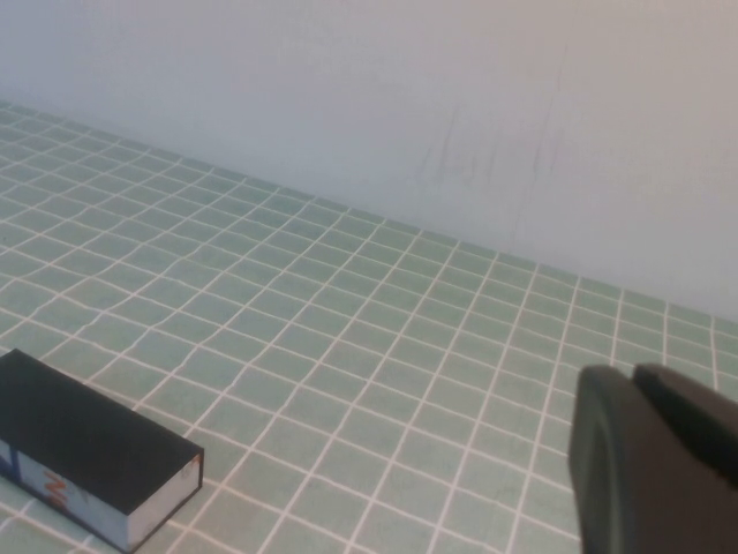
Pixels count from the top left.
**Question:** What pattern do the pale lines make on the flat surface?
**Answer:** A grid of tiles

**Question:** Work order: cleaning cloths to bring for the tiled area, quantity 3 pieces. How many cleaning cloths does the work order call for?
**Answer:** 3 pieces

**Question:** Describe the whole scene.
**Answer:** A green tiled surface with pale grout lines stretches back to a plain, light-coloured wall. A box with a dark top and lighter printed sides is partly in view at the lower left. A blurry dark shape, probably part of the gripper, shows at the lower right.

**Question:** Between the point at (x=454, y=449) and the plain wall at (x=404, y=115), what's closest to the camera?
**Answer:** point at (x=454, y=449)

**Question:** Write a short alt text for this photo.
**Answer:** A dark-topped box sits on a green tiled surface in front of a pale wall.

